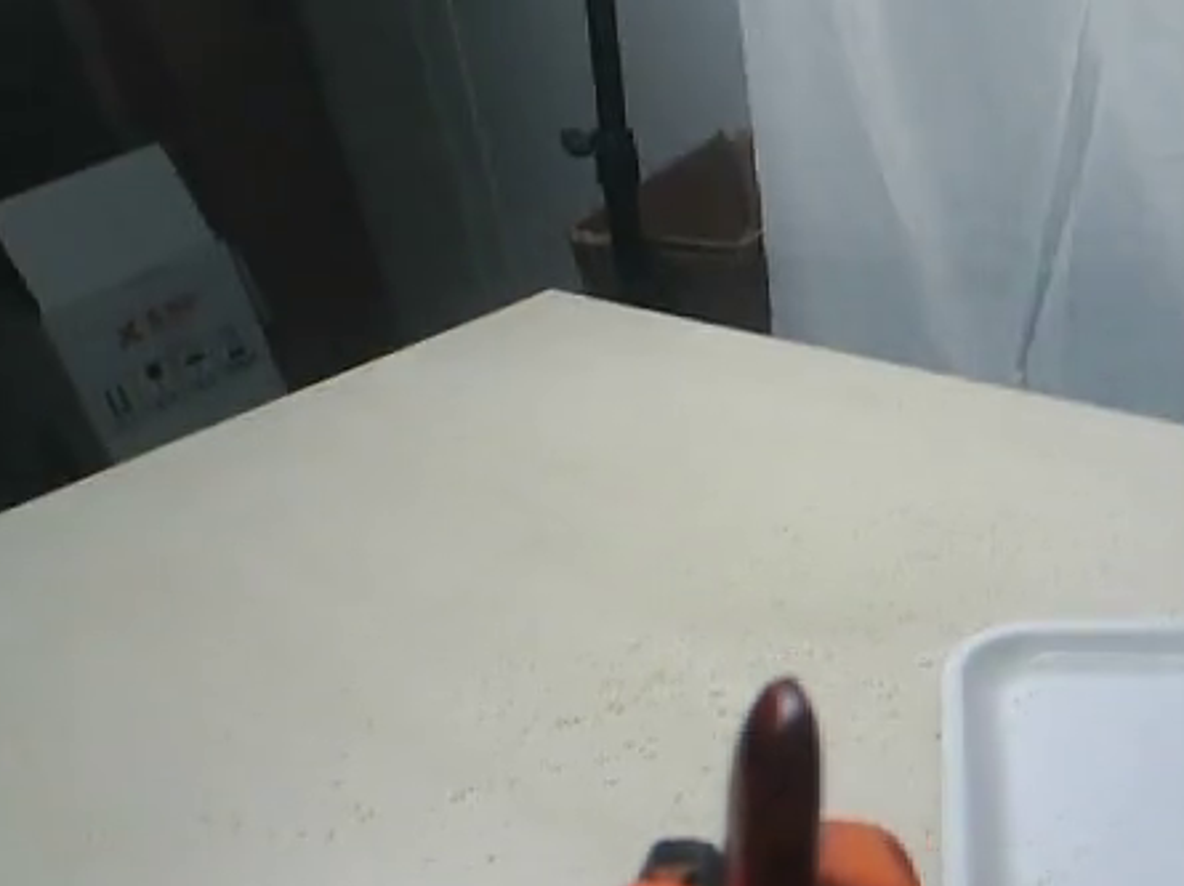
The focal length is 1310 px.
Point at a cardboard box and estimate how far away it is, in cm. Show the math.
Location: (150, 317)
Edge pixels: (51, 341), (234, 254)
Apparent span = √((234 - 51)² + (341 - 254)²) = 203 px
True span ≈ 20.7 cm
Distance = focal length × true span / apparent span = 1310 × 20.7 / 203 = 133.6 cm
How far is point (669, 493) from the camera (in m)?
0.571
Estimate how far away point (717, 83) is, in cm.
115.4
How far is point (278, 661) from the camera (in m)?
0.487
